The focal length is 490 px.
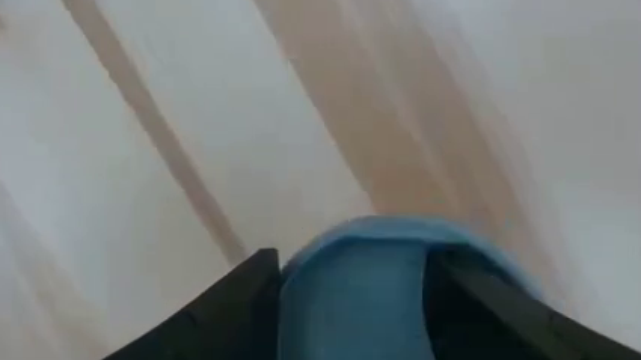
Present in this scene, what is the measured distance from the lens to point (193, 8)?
12.1cm

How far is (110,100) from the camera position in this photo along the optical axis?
0.411 feet

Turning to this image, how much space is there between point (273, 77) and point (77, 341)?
9.2 cm

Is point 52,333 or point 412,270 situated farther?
point 52,333

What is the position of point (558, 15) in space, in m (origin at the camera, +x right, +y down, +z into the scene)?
(0.056, -0.039, 0.117)

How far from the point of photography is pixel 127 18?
12.3 cm

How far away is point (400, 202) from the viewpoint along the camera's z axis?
0.411ft

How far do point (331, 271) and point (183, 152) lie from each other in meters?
0.051

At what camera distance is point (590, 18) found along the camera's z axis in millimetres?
117

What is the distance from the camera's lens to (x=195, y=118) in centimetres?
12.5

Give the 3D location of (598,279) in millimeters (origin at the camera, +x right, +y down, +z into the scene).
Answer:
(69, 25, 123)

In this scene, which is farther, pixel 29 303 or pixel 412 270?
pixel 29 303

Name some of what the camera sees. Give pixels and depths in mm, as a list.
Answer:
- can (368,321): 107 mm

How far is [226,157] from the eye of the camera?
0.413 feet

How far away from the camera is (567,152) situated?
12.1 cm

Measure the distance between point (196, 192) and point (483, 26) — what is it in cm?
8.3

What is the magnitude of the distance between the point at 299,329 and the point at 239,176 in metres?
0.042
